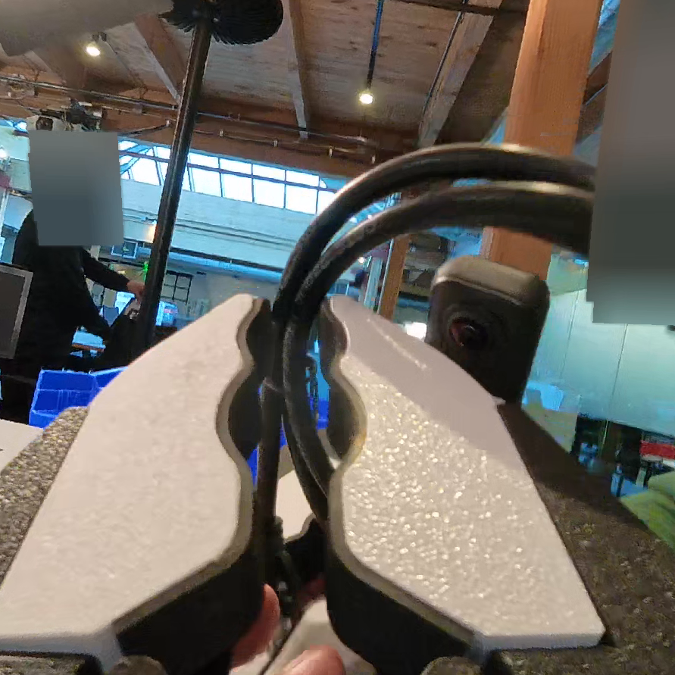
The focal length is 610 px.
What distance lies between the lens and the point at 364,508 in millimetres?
77

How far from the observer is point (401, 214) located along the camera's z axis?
0.110m

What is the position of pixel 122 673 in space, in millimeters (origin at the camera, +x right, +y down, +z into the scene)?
(-21, 33, 57)

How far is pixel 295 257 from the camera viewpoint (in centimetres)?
12.7

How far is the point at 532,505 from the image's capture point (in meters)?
0.079

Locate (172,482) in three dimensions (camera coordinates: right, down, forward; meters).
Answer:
(-0.022, 0.019, 0.079)

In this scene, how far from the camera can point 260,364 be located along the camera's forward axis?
0.398 feet

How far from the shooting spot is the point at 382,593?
6.8 centimetres

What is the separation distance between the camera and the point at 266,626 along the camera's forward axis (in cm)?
15.9

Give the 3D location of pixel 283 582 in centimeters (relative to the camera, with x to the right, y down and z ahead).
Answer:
(-1.8, 7.8, 19.0)

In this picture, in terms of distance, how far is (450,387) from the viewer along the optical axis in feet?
0.328

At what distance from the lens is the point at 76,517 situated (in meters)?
0.073
